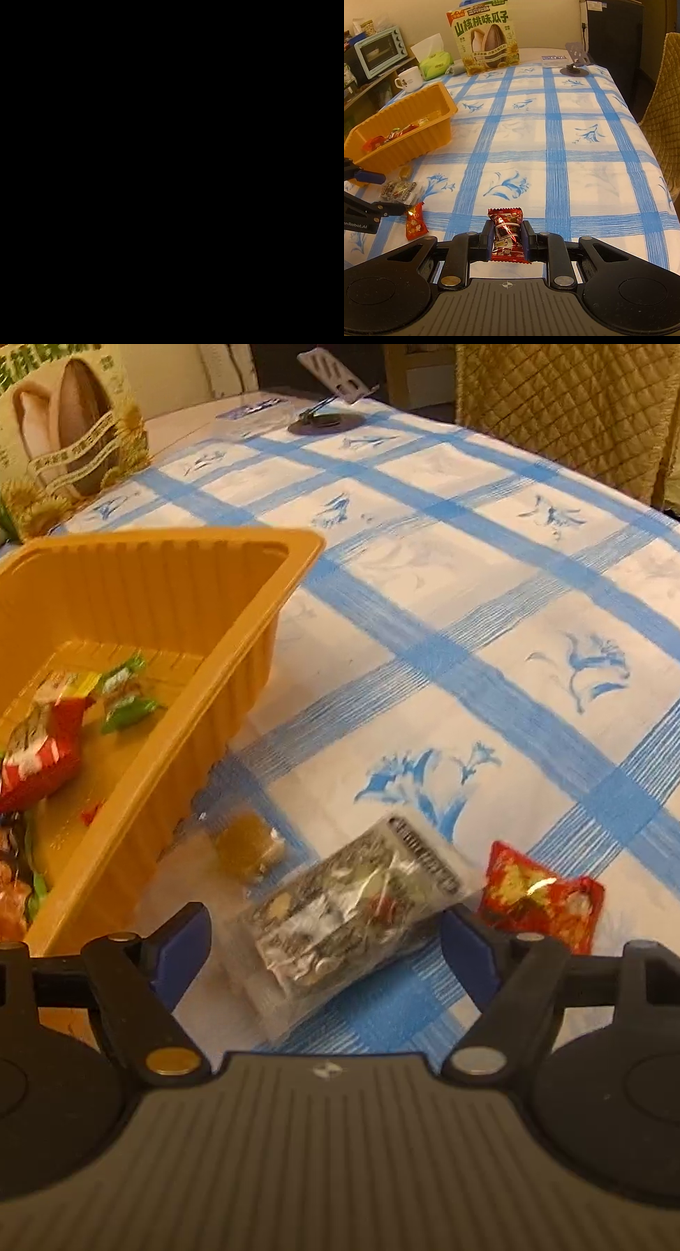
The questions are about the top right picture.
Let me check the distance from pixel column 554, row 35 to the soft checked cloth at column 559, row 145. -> about 1109 millimetres
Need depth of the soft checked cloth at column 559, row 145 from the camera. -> about 292 millimetres
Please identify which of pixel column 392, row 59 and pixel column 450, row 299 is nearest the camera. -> pixel column 450, row 299
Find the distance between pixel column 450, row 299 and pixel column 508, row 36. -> about 668 millimetres
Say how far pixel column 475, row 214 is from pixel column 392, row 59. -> about 1451 millimetres
